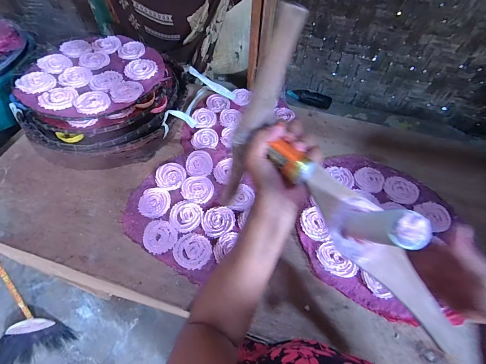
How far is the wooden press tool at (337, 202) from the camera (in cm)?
27.2
